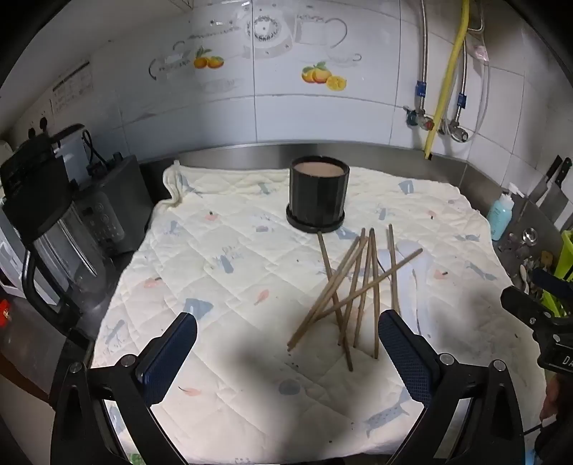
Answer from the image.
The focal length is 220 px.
Compute the depth of point (323, 315) in camera coordinates.
A. 27 cm
B. 47 cm
A
Estimate depth: point (458, 226).
A. 77 cm
B. 41 cm
B
Need depth of point (161, 373) from the camera.
A. 13 cm
B. 7 cm
B
Distance, point (458, 226) to point (364, 137)?
A. 31 cm
B. 53 cm
A
What's the distance from my viewpoint to point (364, 137)?
A. 274 cm
B. 84 cm
C. 46 cm
D. 152 cm
C
Depth of point (217, 323) from the viewer?
A. 260 cm
B. 26 cm
C. 56 cm
D. 121 cm
B
Which of these is closer to the viewer: point (287, 405) or point (204, 311)?
A. point (287, 405)
B. point (204, 311)
A
